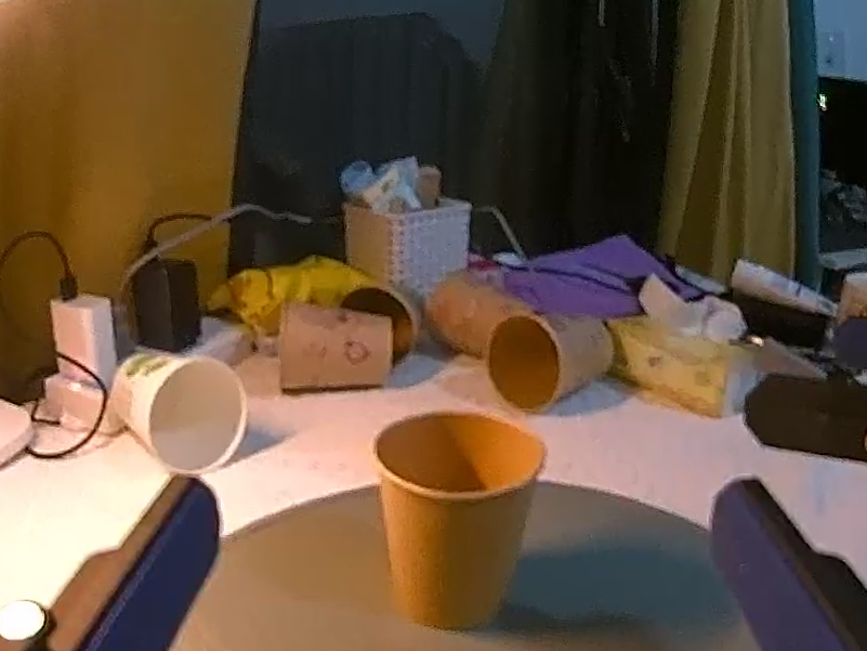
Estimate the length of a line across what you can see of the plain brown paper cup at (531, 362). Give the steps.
Actual size ≈ 9.5 cm
Edge pixels: (487, 360), (609, 367)
Size in the image = sqrt((609 - 487)^2 + (367 - 360)^2) = 122 px
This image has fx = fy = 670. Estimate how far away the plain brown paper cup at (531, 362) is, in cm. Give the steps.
Depth = focal length * actual size / size in the image = 670 * 9.5 / 122 = 52.2 cm
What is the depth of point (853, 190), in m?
1.569
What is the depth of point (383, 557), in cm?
31.1
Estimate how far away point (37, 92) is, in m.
0.391
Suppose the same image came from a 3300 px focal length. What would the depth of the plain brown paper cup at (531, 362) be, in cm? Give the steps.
Depth = focal length * actual size / size in the image = 3300 * 9.5 / 122 = 257.0 cm
